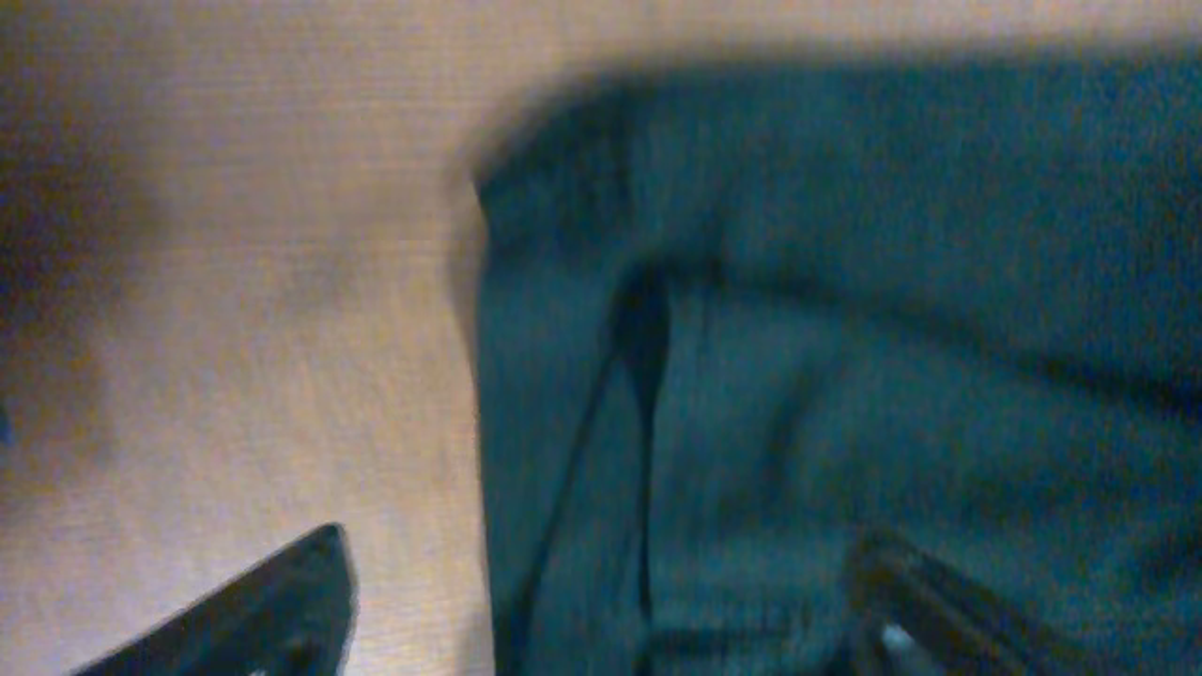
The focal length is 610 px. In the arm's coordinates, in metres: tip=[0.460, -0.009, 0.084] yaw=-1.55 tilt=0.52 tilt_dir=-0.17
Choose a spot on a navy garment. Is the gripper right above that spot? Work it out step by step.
Navy garment: pixel (840, 288)
Going straight down, the gripper lands at: (566, 464)
Gap right in the picture ~ 0.089 m
Gap up in the picture ~ 0.056 m
Picture right, in the arm's axes = (cos(yaw), sin(yaw)) = (cos(-1.55), sin(-1.55)) = (0.021, -1.000)
Picture up, in the arm's axes = (-sin(yaw), cos(yaw)) = (1.000, 0.021)
Move = gap right * picture right + gap up * picture up = 0.089 * (0.021, -1.000) + 0.056 * (1.000, 0.021) = (0.058, -0.088) m
Target = tip + move = (0.460, -0.009) + (0.058, -0.088) = (0.518, -0.097) m
Distance to move = sqrt(0.058**2 + (-0.088)**2) = 0.105 m
Lined up (within 0.02 m)? 0.105 >= 0.02, so no
